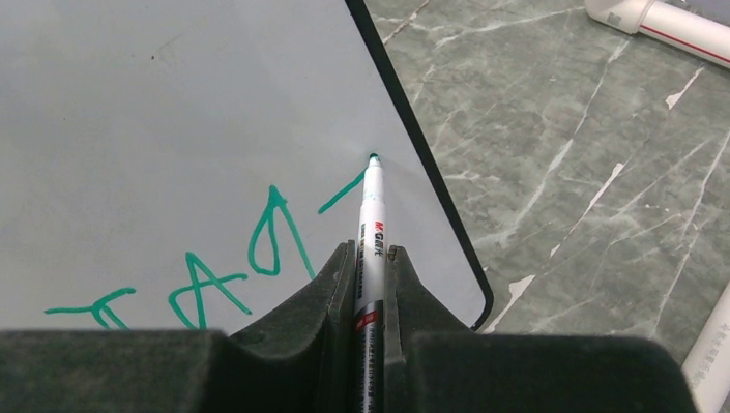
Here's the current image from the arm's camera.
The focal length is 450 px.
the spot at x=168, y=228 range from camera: 16.8 cm
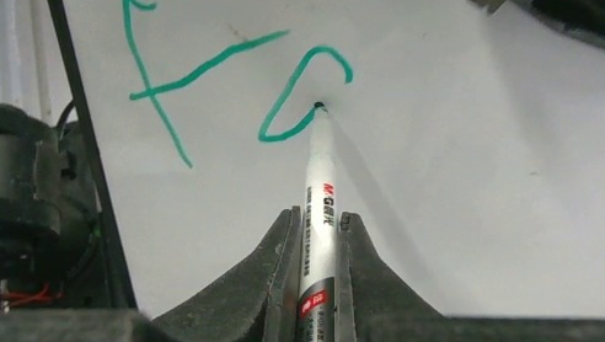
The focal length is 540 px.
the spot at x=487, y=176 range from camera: 18.5 cm
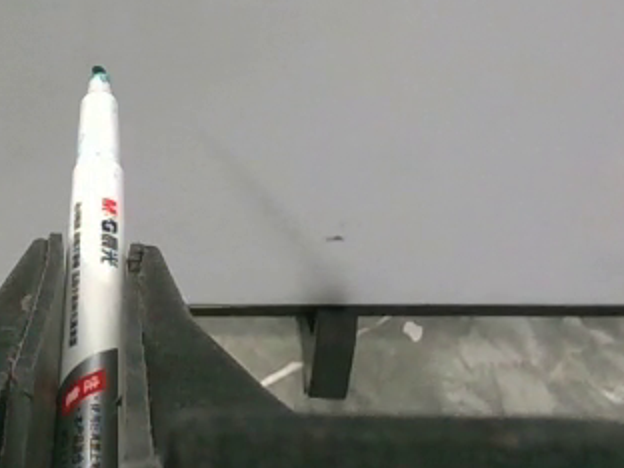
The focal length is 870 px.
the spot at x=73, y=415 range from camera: 11.0 cm
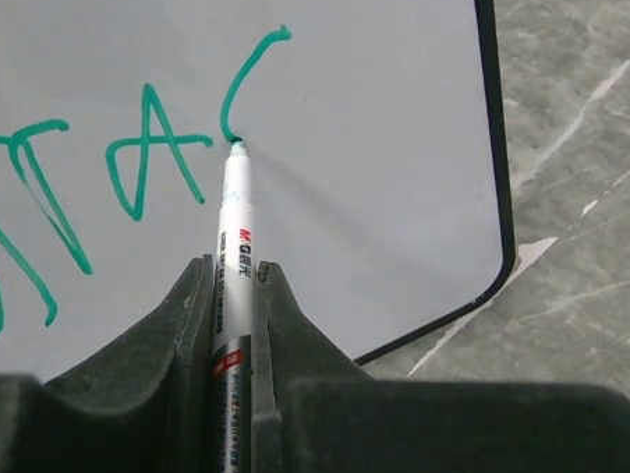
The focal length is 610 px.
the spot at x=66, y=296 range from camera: 19.7 cm
